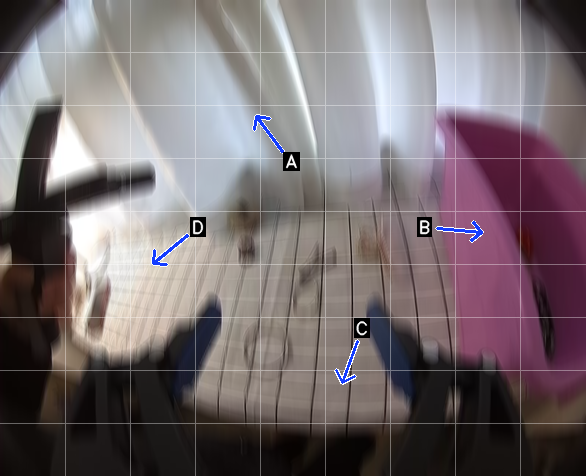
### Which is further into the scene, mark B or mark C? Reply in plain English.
Of mark B and mark C, the one farther from the camera is mark C.

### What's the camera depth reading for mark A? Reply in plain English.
Mark A lies at roughly 0.302 meters from the camera.

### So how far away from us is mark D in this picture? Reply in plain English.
Looking through the camera, mark D is about 0.495 meters away.

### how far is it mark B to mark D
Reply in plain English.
As the crow flies, mark B to mark D is 0.637 meters.

